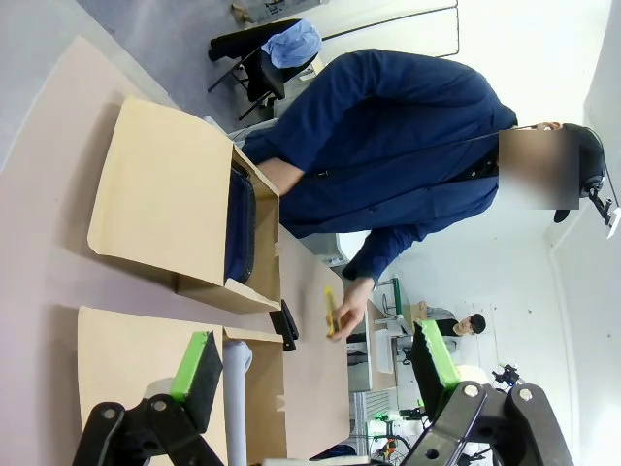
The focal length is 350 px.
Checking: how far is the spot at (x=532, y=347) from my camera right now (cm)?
302.6 cm
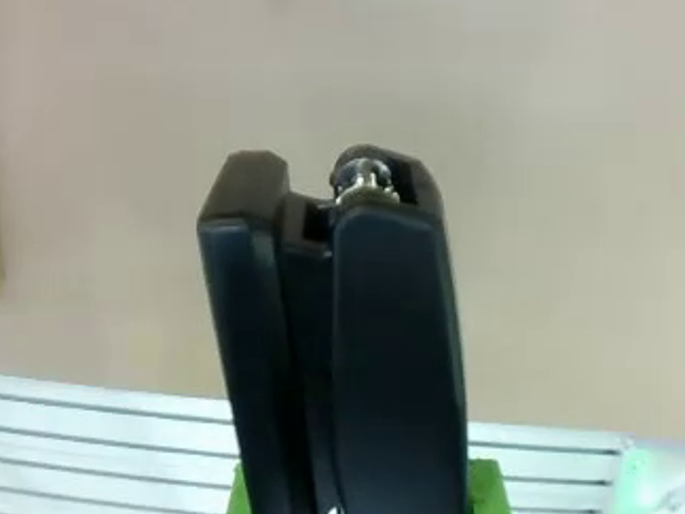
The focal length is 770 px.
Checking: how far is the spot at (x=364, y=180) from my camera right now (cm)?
10.7 cm
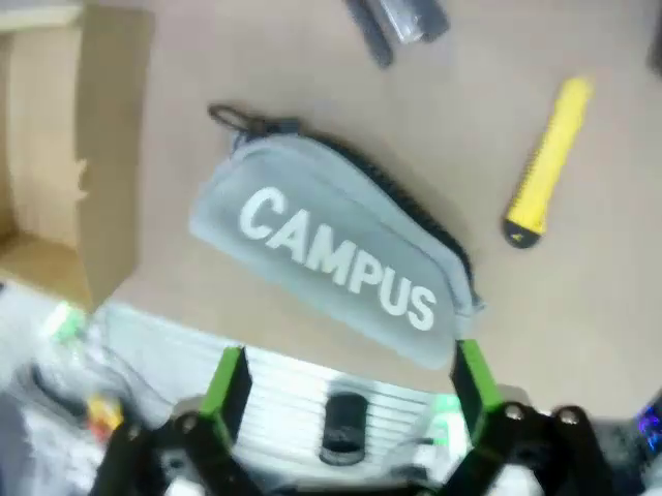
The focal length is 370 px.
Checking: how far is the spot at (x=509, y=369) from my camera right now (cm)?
34.8 cm
